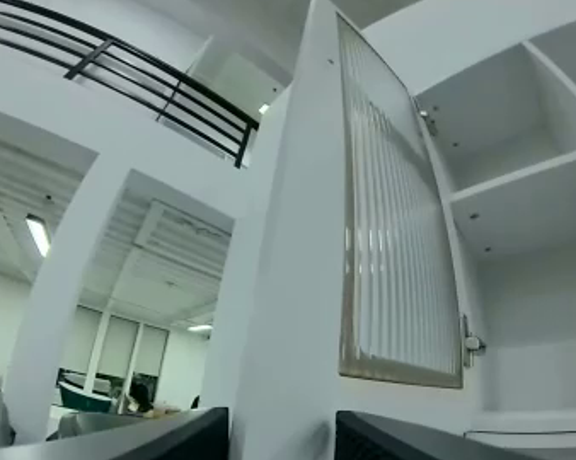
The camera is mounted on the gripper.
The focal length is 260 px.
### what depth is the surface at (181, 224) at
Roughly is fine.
Roughly 7 feet.

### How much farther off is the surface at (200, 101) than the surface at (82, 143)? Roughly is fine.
Roughly 3 feet.

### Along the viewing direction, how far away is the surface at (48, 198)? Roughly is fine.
Roughly 7 feet.

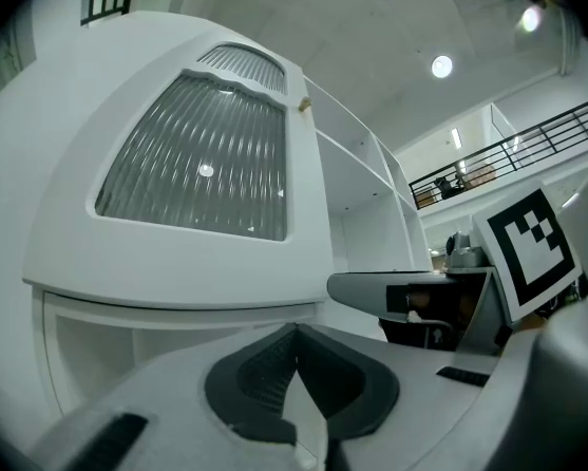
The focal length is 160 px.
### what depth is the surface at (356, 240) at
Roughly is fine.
Roughly 2 feet.

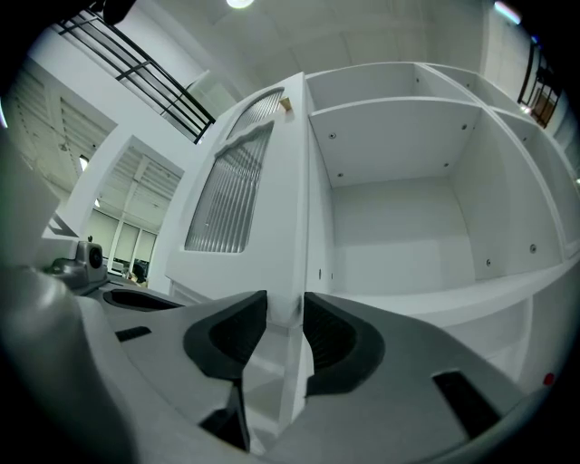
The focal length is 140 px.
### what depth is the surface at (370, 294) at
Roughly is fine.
Roughly 1 foot.

